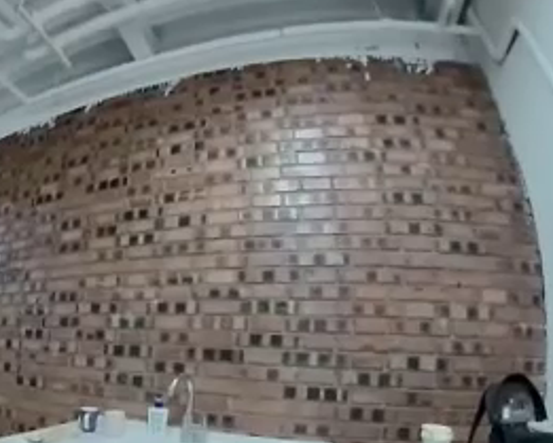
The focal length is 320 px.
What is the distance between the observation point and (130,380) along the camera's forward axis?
106.4cm

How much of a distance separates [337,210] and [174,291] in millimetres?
715

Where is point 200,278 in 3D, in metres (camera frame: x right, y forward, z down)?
(-0.291, 1.239, 0.217)

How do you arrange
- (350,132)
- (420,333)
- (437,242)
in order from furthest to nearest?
(350,132)
(437,242)
(420,333)

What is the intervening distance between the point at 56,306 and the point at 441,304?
1.610 m

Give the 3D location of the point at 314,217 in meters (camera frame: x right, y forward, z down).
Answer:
(0.147, 1.344, -0.017)

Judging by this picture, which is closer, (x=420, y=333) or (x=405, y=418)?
(x=405, y=418)

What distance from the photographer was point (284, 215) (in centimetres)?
134.8

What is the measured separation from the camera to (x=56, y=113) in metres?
1.674

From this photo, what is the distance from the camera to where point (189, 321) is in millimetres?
1170

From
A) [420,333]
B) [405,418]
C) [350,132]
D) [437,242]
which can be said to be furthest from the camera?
[350,132]

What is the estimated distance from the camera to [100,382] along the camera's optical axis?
3.456 ft

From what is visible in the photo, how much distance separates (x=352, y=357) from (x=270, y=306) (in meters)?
0.351

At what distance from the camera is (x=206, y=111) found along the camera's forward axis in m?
1.581

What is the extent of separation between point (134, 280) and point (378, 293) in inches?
37.70

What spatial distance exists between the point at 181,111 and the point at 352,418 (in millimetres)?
1526

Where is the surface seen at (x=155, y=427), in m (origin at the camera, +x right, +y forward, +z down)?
(-0.392, 0.921, 0.718)

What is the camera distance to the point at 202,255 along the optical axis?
128.1cm

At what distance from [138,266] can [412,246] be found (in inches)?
42.78

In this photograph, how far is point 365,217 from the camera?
134.6cm

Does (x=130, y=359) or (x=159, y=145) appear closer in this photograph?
(x=130, y=359)

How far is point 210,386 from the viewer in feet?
3.507

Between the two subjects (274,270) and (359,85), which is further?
(359,85)
